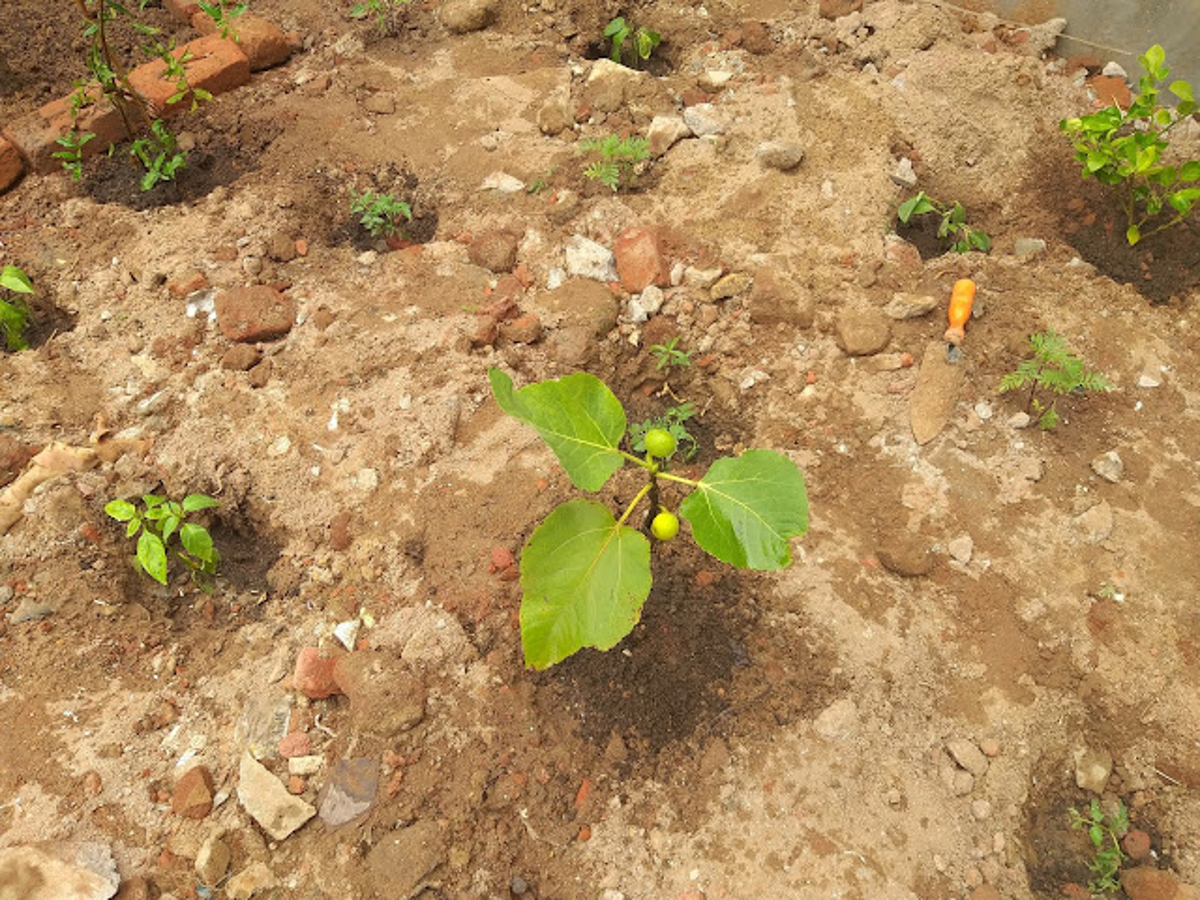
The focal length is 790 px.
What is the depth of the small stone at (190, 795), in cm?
204.1
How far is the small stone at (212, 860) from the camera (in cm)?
195.6
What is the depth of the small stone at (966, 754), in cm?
216.6
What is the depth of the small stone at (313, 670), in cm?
222.5
